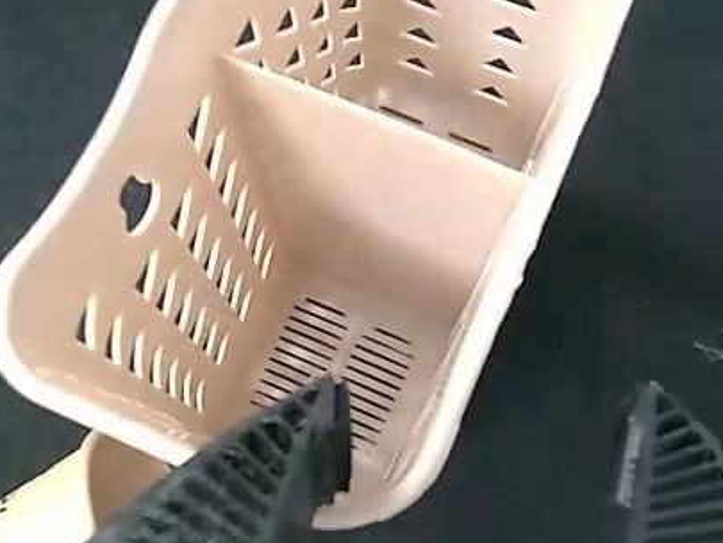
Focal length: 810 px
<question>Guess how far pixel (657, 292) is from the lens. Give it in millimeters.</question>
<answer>275 mm</answer>
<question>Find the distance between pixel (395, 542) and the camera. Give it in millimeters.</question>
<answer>264 mm</answer>
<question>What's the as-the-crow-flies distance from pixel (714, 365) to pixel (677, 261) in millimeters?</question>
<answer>37 mm</answer>
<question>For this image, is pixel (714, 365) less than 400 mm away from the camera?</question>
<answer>yes</answer>
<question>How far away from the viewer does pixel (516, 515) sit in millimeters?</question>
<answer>264 mm</answer>
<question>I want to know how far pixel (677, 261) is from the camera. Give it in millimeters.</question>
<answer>277 mm</answer>
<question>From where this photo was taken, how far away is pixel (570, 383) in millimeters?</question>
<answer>271 mm</answer>
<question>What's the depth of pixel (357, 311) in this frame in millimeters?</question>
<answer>275 mm</answer>
